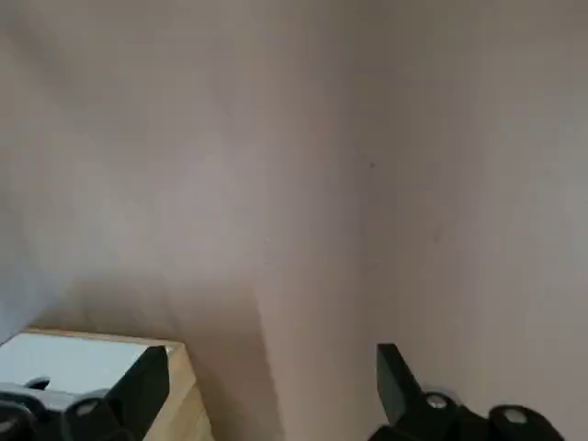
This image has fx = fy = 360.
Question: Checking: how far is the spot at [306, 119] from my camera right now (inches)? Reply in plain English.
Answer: Relative to the camera, the spot at [306, 119] sits at a depth of 14.0 inches.

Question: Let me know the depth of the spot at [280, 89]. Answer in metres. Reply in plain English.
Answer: From the lens, the spot at [280, 89] is about 0.350 metres away.

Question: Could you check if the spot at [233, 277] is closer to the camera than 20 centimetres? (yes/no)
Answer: no

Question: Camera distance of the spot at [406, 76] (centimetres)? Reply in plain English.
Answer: From the lens, the spot at [406, 76] is about 31.6 centimetres away.

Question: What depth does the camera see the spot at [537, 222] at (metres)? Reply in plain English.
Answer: Relative to the camera, the spot at [537, 222] sits at a depth of 0.332 metres.

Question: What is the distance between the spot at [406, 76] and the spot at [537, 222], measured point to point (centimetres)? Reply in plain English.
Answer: The spot at [537, 222] lies at a distance from the spot at [406, 76] of about 18.4 centimetres.

